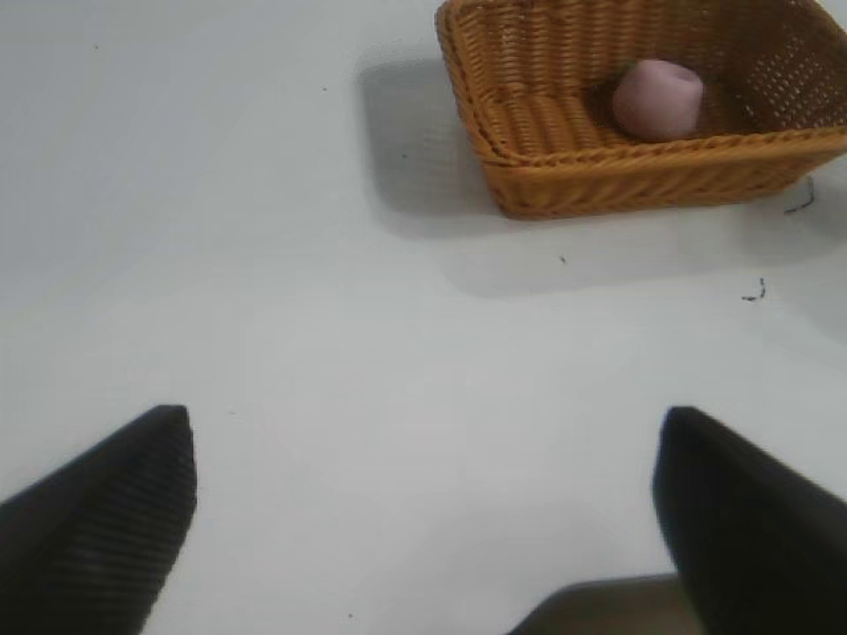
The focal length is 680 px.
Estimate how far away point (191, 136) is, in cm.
47.7
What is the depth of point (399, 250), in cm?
42.1
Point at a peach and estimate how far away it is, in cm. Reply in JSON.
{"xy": [658, 99], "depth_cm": 45.4}
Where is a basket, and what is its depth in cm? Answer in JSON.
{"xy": [596, 179], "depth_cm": 38.4}
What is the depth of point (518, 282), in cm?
40.8
